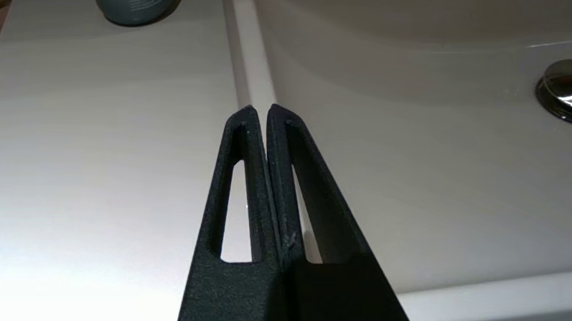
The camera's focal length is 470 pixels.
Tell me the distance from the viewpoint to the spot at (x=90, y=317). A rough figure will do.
around 26cm

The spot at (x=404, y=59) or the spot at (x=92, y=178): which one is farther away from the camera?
the spot at (x=404, y=59)

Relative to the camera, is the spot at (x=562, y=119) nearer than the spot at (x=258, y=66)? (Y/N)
N

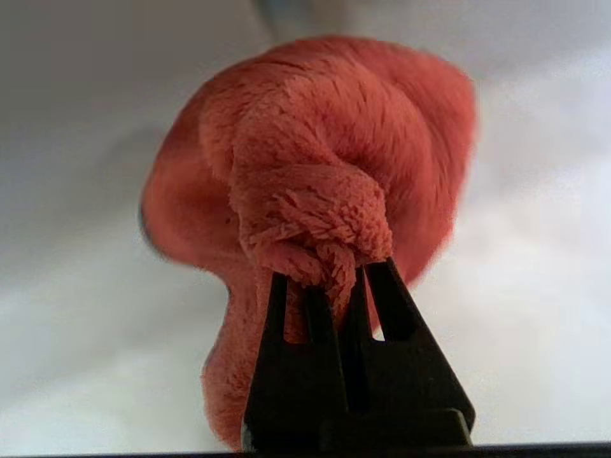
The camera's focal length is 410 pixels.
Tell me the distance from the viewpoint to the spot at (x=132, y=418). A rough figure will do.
around 29cm

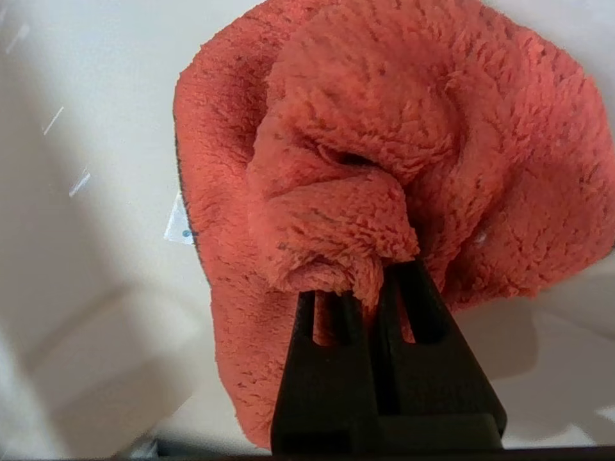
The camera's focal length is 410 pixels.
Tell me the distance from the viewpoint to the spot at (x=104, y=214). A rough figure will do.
around 18cm

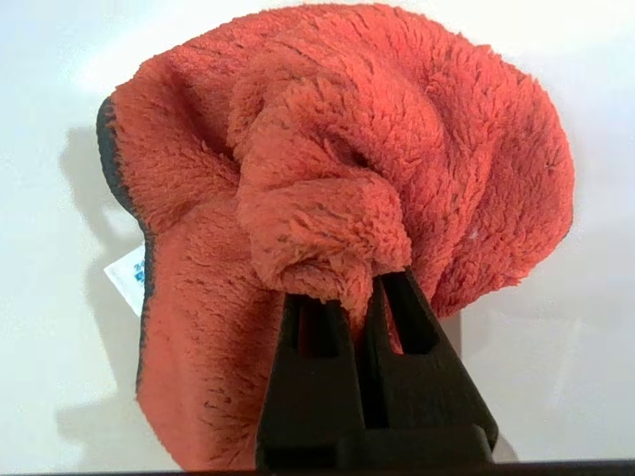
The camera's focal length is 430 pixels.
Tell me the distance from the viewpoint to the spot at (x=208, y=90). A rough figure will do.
around 11cm

